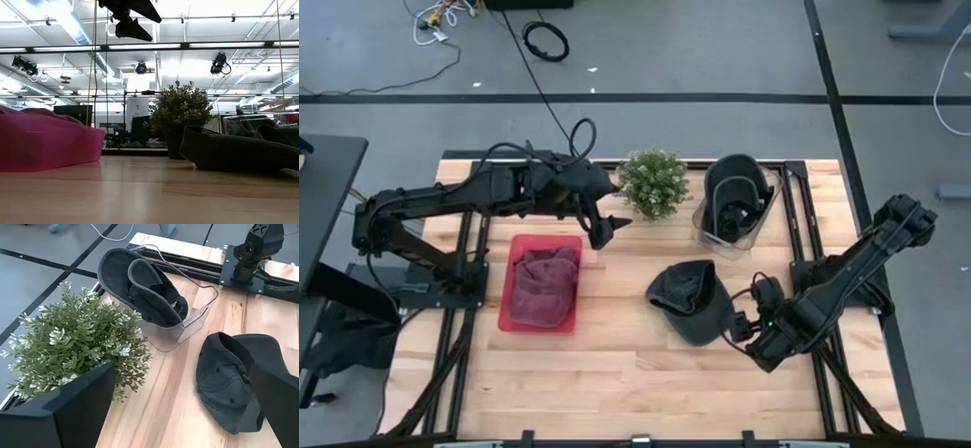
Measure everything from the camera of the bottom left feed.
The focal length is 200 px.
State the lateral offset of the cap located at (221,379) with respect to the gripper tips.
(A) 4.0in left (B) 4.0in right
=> (B) 4.0in right
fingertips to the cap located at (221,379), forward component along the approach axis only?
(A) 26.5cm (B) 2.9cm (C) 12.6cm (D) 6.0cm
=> (A) 26.5cm
